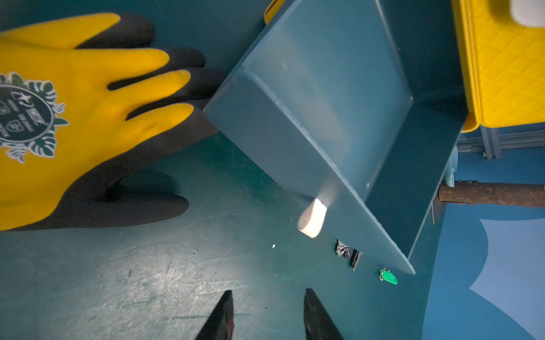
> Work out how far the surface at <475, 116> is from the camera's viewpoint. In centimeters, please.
16.7
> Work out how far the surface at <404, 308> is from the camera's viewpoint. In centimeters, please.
47.2
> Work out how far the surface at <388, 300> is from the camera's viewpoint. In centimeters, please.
41.8
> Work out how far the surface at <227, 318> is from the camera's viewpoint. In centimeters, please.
7.6
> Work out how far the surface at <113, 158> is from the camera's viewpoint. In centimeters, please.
11.7
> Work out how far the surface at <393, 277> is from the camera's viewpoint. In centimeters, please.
41.2
